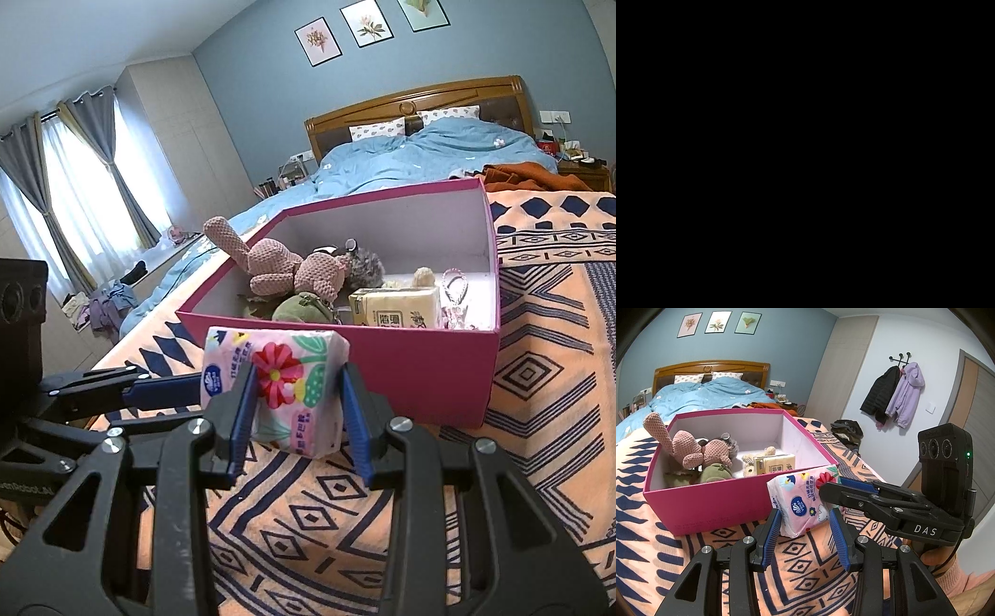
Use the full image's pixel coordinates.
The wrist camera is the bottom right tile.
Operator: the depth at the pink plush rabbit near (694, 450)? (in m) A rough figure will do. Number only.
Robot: 0.18
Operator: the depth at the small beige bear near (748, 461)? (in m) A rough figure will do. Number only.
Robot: 0.29
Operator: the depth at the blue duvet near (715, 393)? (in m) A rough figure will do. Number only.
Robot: 1.10
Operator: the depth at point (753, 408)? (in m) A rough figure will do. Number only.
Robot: 0.32
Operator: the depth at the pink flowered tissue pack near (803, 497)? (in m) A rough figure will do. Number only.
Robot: 0.12
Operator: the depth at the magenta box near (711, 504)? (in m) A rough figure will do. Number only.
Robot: 0.15
